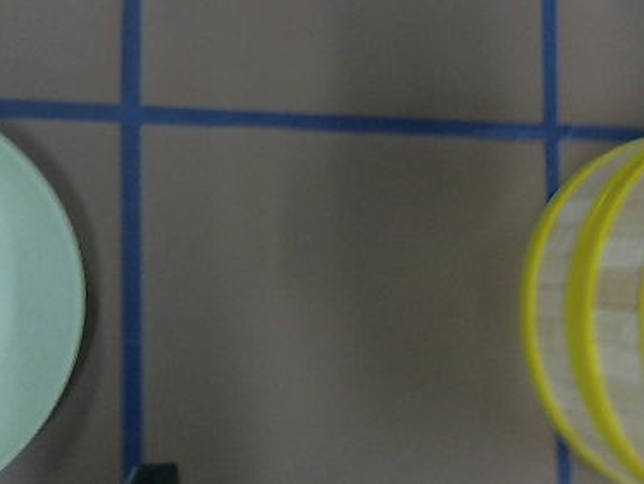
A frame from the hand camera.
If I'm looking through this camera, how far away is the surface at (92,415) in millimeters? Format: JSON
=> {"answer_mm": 422}
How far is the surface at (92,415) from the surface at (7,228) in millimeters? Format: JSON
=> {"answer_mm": 105}
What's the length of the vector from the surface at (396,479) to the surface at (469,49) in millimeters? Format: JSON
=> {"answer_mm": 247}
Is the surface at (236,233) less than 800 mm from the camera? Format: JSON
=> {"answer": true}
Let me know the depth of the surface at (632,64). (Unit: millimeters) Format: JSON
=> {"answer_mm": 470}
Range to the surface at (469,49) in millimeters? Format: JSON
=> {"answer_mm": 453}
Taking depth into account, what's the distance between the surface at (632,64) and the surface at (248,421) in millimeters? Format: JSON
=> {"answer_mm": 307}
